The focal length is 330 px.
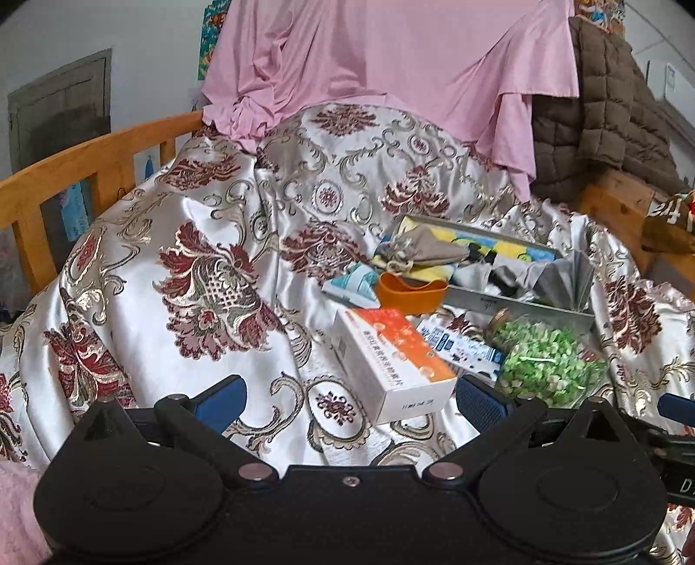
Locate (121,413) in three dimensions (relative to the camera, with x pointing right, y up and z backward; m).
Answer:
(-0.068, -0.033, -0.073)

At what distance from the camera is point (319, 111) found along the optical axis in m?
0.746

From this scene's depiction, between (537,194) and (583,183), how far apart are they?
151mm

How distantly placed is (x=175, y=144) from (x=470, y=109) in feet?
3.020

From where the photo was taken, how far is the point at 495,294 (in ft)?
1.422

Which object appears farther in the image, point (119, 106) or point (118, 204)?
point (119, 106)

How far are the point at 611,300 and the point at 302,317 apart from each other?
0.524 m

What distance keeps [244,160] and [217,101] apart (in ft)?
2.032

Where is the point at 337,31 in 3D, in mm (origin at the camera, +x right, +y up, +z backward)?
(-49, 907, -820)

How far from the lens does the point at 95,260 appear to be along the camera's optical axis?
0.255 m

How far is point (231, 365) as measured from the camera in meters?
0.247

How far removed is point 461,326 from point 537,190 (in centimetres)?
65.2

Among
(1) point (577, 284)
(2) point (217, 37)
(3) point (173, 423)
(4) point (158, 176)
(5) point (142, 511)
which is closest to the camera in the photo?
(5) point (142, 511)

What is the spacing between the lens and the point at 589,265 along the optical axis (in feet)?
1.185

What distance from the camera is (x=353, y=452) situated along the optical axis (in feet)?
0.747

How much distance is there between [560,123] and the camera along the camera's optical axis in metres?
0.691

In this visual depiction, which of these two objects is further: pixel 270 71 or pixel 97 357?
pixel 270 71

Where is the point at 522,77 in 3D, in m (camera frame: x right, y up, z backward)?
(0.484, 0.631, -0.665)

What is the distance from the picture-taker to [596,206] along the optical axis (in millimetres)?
660

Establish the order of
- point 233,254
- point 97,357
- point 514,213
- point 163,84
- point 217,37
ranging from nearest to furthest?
point 97,357 < point 233,254 < point 514,213 < point 217,37 < point 163,84

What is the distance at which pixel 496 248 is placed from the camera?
1.937 ft

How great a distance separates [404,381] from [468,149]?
0.677 metres

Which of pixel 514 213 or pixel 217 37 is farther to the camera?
pixel 217 37
